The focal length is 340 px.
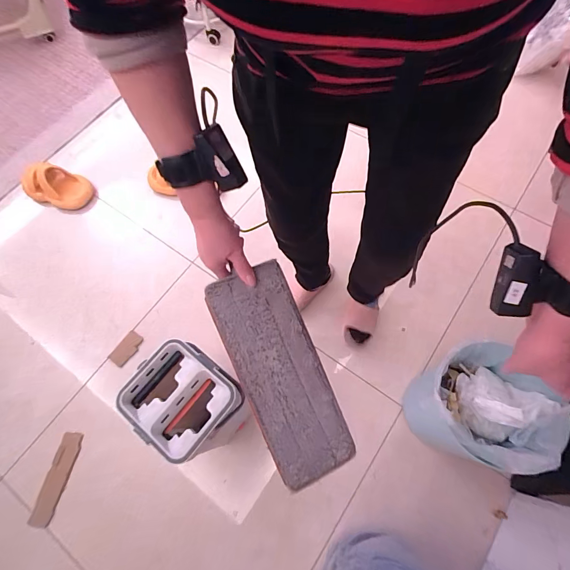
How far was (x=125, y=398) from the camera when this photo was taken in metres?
0.671

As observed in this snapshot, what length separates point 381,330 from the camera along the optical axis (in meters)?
1.131

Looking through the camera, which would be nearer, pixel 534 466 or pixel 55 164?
pixel 534 466

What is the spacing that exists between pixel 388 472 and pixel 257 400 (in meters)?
0.664

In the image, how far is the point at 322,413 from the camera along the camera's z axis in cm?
50.1

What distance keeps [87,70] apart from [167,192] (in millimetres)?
1026

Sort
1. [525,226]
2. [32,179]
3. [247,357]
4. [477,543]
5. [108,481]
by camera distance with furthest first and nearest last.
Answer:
[32,179] > [525,226] > [108,481] > [477,543] > [247,357]

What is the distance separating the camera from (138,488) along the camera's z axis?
0.973m

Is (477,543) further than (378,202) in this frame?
Yes

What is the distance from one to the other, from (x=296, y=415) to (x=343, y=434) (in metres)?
0.084

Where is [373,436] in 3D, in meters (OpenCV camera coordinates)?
(0.253, 0.435, 0.981)

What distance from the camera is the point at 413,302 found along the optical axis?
1127 millimetres

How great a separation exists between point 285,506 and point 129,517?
0.429 metres

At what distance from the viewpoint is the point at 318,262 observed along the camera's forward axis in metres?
0.957

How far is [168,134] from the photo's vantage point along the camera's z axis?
385mm

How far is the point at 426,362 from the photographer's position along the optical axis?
107.6 centimetres

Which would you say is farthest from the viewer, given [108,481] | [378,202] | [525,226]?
[525,226]

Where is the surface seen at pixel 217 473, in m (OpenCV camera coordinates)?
(-0.193, 0.541, 0.980)

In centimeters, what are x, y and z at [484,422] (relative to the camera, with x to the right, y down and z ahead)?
(44.6, 30.6, 76.4)

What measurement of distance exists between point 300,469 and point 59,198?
138.6 centimetres

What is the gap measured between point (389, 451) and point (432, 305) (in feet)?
1.552

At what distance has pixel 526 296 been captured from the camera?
33.0 centimetres

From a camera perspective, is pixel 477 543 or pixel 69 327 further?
pixel 69 327
